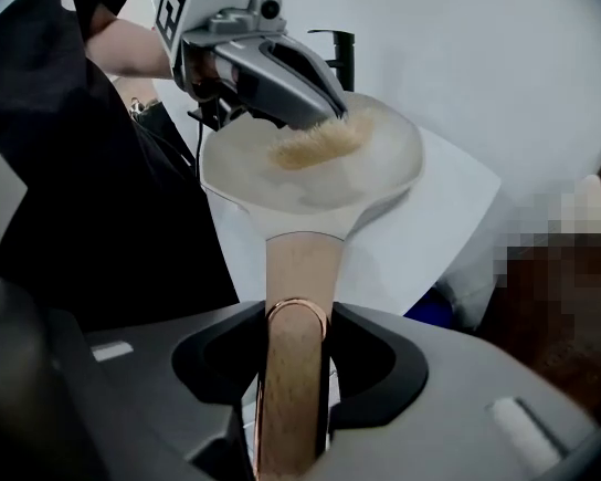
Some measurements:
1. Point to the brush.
318,145
